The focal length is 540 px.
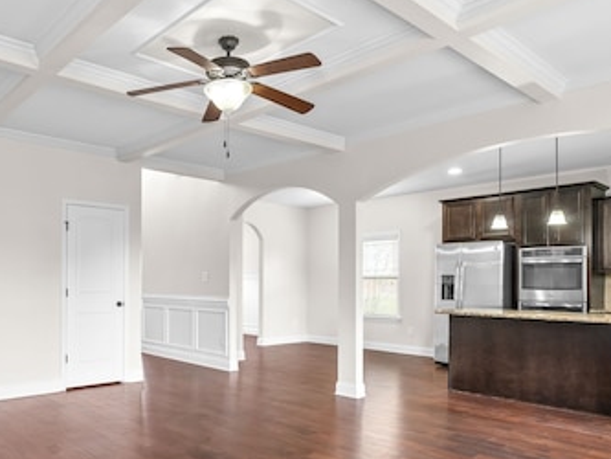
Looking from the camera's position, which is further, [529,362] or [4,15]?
[529,362]

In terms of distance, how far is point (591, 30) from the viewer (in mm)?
3753

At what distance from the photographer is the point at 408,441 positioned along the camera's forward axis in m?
4.20

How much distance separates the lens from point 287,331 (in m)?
10.4

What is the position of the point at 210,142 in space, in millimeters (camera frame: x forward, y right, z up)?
(5830, -1064, 929)

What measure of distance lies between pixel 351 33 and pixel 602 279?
561 cm

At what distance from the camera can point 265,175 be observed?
6801 mm

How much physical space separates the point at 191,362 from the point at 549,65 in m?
5.77

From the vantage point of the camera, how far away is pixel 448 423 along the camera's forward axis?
15.8ft

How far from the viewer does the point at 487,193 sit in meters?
8.58

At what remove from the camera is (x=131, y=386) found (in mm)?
5858

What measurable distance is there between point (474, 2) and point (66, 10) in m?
2.26

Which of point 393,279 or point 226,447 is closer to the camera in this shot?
point 226,447

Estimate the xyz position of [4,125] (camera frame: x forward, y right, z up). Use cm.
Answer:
(501, -299, 103)

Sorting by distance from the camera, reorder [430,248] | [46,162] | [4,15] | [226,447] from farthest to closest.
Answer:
1. [430,248]
2. [46,162]
3. [226,447]
4. [4,15]

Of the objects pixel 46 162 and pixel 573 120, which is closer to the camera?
pixel 573 120

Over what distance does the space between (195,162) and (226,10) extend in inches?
153

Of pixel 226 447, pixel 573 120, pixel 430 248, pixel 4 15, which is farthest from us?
pixel 430 248

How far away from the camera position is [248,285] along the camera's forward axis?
40.2 ft

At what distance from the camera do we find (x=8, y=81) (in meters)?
3.89

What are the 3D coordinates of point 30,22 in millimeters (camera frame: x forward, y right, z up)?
(3109, -1657, 1235)

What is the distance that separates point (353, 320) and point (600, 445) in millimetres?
2312

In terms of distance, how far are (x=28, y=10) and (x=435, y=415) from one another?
15.0 ft
